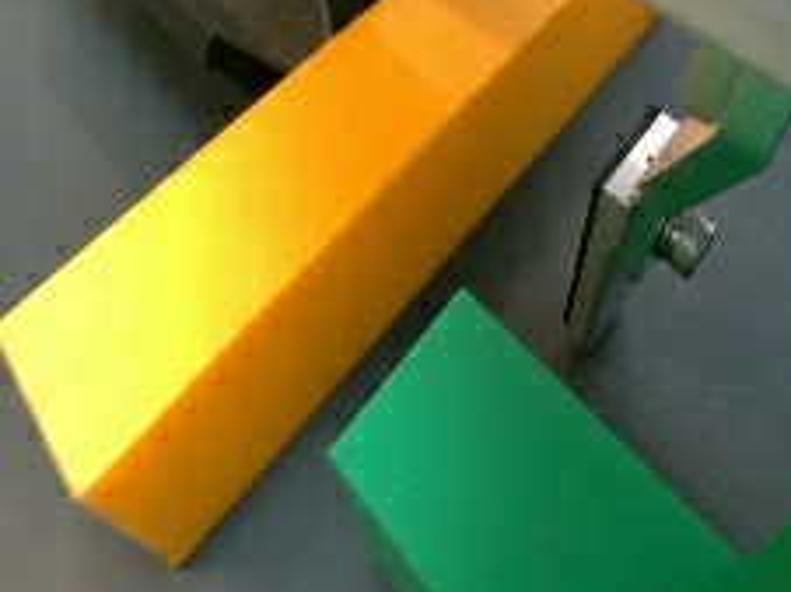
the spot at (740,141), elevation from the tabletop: 6 centimetres.
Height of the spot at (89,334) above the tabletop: 4 centimetres.
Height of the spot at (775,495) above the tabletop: 0 centimetres.
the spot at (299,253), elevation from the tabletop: 4 centimetres.
